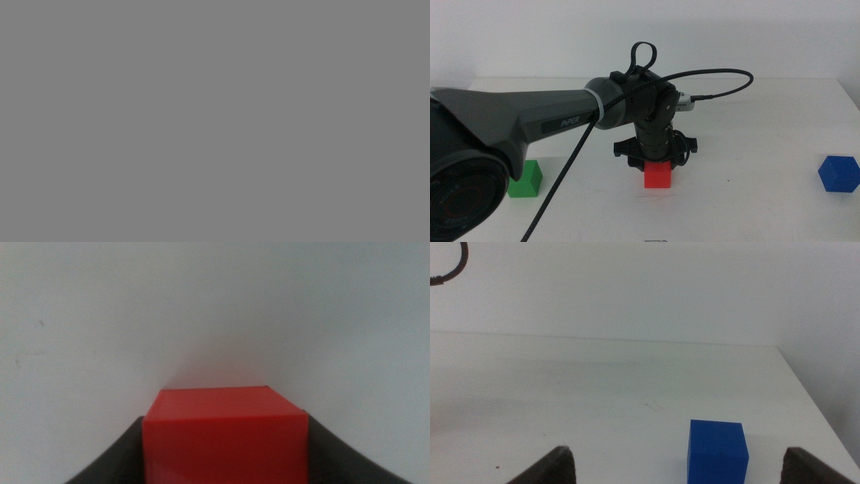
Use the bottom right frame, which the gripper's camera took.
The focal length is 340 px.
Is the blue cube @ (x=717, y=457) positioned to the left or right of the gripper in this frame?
right
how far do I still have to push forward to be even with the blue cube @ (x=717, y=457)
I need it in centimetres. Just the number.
14.6
